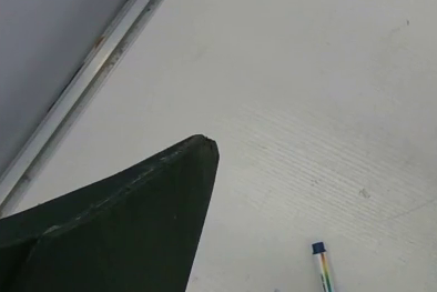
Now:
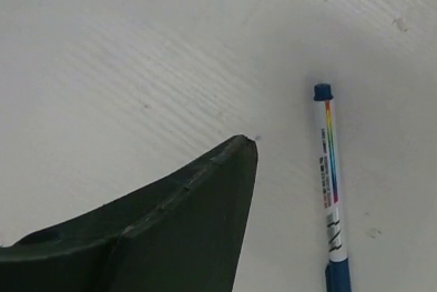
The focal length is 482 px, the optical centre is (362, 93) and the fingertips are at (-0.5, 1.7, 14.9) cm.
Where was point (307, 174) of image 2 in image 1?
out of view
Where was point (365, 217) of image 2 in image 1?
out of view
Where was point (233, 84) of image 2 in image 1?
[255, 252]
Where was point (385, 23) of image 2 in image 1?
[354, 194]
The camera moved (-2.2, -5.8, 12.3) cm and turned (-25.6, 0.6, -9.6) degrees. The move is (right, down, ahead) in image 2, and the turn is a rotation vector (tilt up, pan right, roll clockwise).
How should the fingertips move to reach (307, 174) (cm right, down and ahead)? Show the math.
Match in image 1: out of view, so can't triangulate
Depth by eye ≈ 27.0 cm
Right of the camera = (x - centre x) × depth / focal length = (307 - 362) × 27.0 / 482 = -3.1 cm
Down from the camera = (y - centre y) × depth / focal length = (174 - 93) × 27.0 / 482 = 4.5 cm
Offset = (right, down, depth) - fingertips = (-3.1, 4.5, 27.0) - (-0.5, 1.7, 14.9) = (-2.6, 2.8, 12.1) cm
Between the fingers? no
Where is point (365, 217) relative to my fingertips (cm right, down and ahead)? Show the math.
Match in image 1: out of view, so can't triangulate
Depth by eye ≈ 27.8 cm
Right of the camera = (x - centre x) × depth / focal length = (365 - 362) × 27.8 / 482 = 0.2 cm
Down from the camera = (y - centre y) × depth / focal length = (217 - 93) × 27.8 / 482 = 7.2 cm
Offset = (right, down, depth) - fingertips = (0.2, 7.2, 27.8) - (-0.5, 1.7, 14.9) = (0.7, 5.5, 12.9) cm
Between the fingers? no
